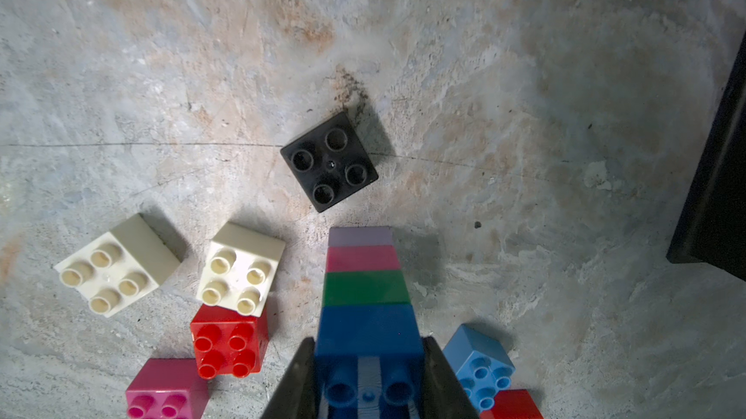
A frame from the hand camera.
**Passing an item from the spot of the pink brick seen at column 168, row 395 to the spot of the blue square brick seen at column 480, row 363, which image direction does it move: left or right?**
right

**If someone looked at this image through the back of the sheet, on which side of the pink brick seen at column 168, row 395 would they see the blue square brick seen at column 480, row 363, right or left?**
left

